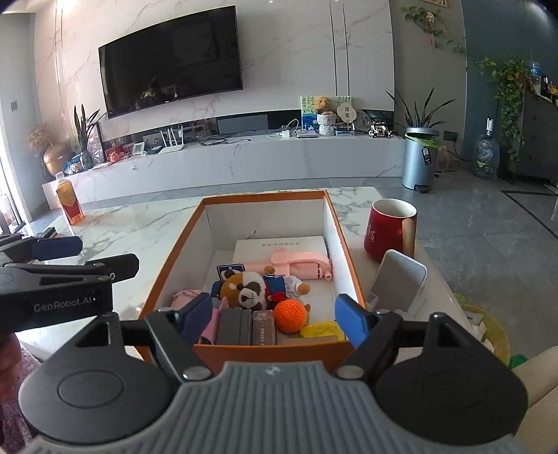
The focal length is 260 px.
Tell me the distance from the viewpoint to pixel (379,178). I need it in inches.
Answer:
76.9
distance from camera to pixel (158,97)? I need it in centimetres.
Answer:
167.1
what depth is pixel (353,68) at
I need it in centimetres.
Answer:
181.9
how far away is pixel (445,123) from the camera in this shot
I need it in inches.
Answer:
83.1
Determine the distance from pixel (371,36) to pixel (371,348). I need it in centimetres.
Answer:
252.0
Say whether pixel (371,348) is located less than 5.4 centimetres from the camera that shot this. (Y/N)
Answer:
N
